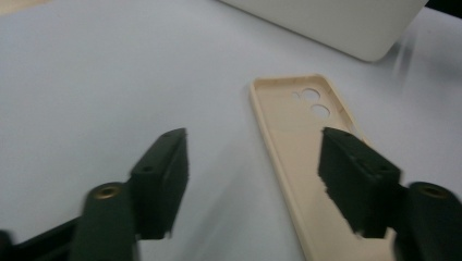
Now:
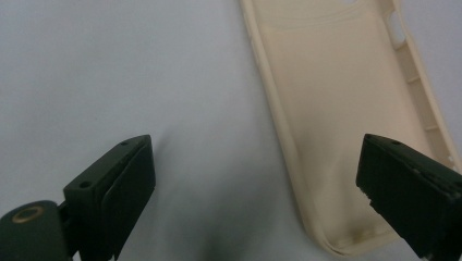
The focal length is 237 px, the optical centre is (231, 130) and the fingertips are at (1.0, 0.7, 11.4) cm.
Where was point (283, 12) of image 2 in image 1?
[283, 122]
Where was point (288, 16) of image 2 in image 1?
[286, 124]
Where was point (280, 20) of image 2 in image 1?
[281, 126]
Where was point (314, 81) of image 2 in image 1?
[306, 163]
